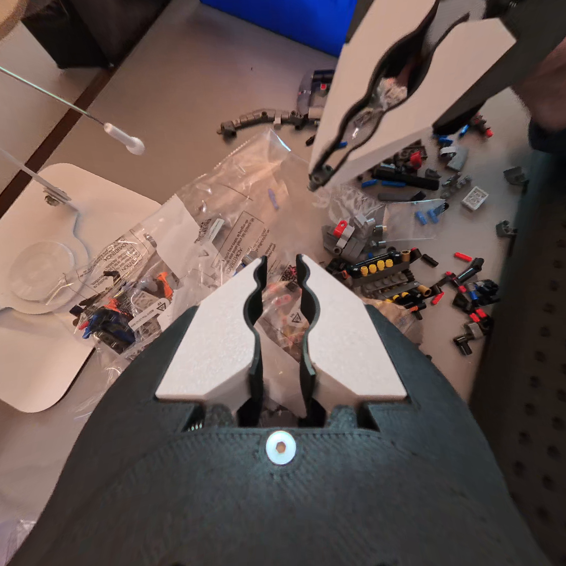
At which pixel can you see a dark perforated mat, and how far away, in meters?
(536,337), 0.198 meters

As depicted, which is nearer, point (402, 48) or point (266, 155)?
point (402, 48)

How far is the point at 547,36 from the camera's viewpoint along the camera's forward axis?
0.333 ft

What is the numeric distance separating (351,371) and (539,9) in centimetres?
16.9

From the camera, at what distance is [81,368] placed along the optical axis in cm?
22.0

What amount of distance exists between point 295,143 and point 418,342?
9.85 inches

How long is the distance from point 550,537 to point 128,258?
1.273 feet

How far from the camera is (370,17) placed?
0.380ft

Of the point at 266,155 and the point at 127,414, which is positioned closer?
the point at 127,414

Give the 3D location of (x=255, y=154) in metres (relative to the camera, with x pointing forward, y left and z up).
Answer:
(0.257, 0.030, 0.139)

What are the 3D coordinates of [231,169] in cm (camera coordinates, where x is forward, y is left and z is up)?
(25.8, 5.6, 12.3)

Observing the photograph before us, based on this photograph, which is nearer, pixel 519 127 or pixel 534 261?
pixel 534 261

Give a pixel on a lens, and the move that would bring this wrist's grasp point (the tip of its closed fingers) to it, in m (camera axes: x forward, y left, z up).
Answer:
(46,275), offset (0.079, 0.231, -0.008)

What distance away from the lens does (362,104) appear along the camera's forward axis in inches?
5.20

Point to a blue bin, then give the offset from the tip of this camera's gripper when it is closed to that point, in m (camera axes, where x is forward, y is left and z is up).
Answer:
(291, 24), offset (0.144, -0.010, 0.307)

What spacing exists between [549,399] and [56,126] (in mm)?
569

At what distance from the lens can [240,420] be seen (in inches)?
7.24

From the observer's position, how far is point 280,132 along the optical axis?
0.279 meters

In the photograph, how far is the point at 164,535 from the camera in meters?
0.039

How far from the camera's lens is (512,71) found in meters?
0.108
